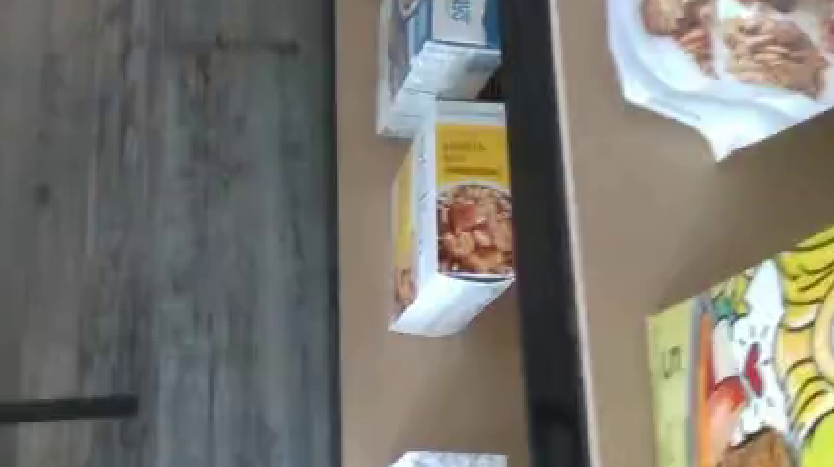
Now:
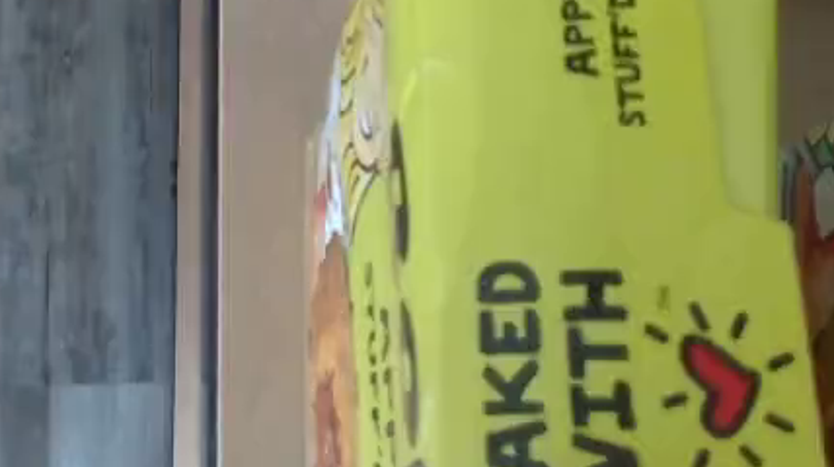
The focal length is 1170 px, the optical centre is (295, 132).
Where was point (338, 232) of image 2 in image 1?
[775, 428]
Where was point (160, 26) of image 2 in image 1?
[312, 141]
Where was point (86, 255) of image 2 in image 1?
[248, 363]
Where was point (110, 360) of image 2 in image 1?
[273, 466]
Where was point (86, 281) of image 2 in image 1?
[249, 387]
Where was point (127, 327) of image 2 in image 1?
[289, 434]
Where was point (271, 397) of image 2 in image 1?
out of view
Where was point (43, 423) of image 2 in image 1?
out of view
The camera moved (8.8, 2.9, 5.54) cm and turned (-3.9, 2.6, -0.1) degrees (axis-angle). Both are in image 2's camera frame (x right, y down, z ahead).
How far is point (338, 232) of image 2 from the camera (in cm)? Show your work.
In image 1: (775, 428)
Lens distortion: small
With the camera's turn undone = (775, 428) rotated by (3.9, -2.6, 0.1) degrees = (707, 341)
Shift in x = 707 - 338 = 369 px
Pixels from centre = 707 - 295 = 412 px
Depth = (focal length * move right - pixels from centre * move ahead) / shift = (1170 * 8.8 - 412 * 5.54) / 369 = (10296 - 2282.48) / 369 = 8013.52 / 369 = 21.7 cm
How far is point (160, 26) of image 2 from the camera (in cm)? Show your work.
In image 1: (312, 141)
Lens distortion: small
With the camera's turn undone = (312, 141) rotated by (3.9, -2.6, 0.1) degrees = (259, 61)
Shift in x = 259 - 160 = 99 px
Pixels from centre = 259 - 295 = -36 px
Depth = (focal length * move right - pixels from centre * move ahead) / shift = (1170 * 8.8 - (-36) * 5.54) / 99 = (10296 - (-199.44)) / 99 = 10495.44 / 99 = 106.0 cm
